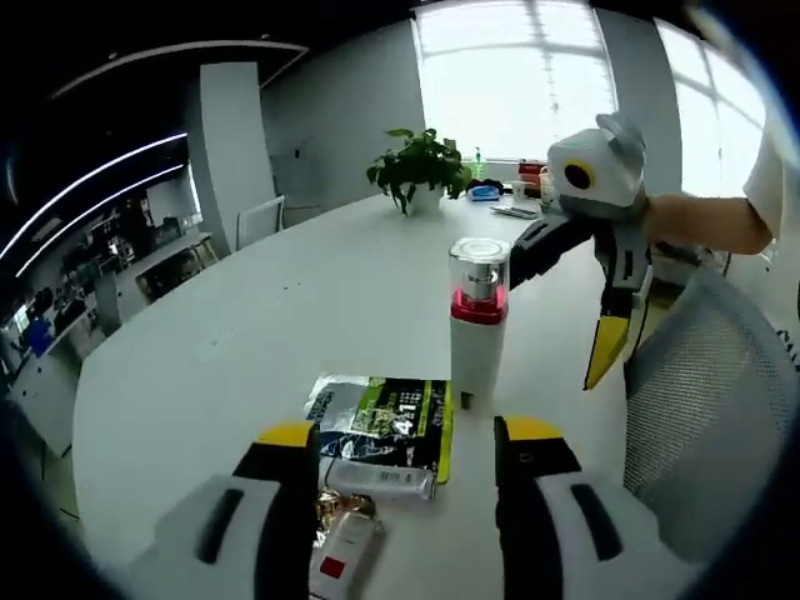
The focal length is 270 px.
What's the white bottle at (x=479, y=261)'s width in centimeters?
3.6 centimetres
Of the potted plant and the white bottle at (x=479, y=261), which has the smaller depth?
the white bottle
